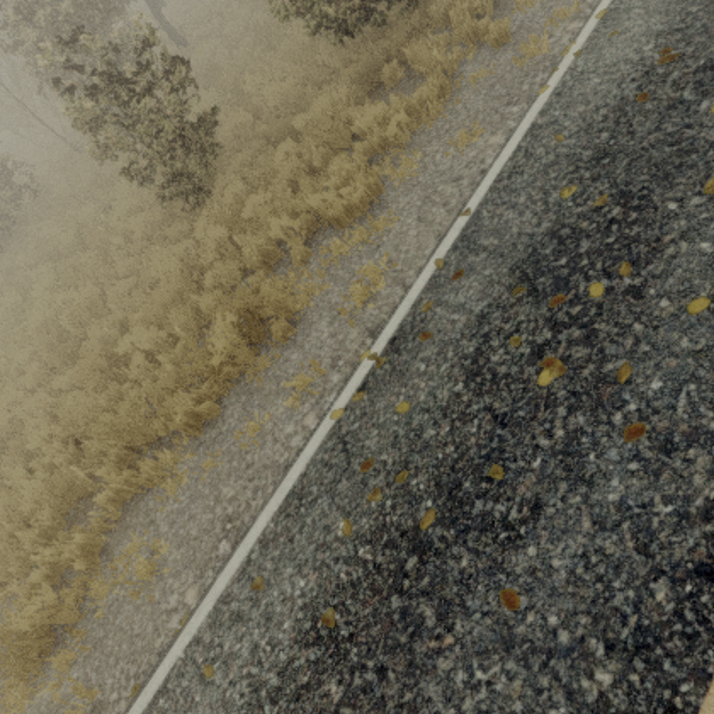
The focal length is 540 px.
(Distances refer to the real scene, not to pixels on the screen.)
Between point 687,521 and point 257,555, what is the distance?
3415 mm

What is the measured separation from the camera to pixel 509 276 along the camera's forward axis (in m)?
4.84

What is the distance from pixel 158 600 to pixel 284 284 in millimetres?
3726

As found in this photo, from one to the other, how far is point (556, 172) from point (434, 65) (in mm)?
3881

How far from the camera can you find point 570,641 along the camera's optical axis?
288 cm

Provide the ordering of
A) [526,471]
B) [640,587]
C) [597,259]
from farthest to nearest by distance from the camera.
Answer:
[597,259], [526,471], [640,587]

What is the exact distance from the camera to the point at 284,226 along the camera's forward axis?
7520 mm

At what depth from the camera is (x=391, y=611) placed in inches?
144

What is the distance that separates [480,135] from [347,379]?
11.9ft

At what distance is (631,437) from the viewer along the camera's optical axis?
3310 mm

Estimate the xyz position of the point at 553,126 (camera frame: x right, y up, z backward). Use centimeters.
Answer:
(210, 243, -575)

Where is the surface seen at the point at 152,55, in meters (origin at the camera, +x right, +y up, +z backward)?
(-3.07, 4.58, -8.86)

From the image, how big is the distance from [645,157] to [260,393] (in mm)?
4559

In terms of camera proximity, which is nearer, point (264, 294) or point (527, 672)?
point (527, 672)

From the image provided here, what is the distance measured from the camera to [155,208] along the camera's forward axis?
40.4 ft

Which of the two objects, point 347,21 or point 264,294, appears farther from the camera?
point 347,21

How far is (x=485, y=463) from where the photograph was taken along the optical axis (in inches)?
152

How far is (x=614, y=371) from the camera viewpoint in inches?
144

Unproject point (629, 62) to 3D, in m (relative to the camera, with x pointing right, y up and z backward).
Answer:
(2.84, 3.04, -5.57)

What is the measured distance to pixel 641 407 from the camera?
11.2ft

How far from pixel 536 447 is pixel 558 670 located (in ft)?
4.58

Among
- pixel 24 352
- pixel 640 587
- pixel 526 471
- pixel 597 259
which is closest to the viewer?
pixel 640 587

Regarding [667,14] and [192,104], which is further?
[192,104]
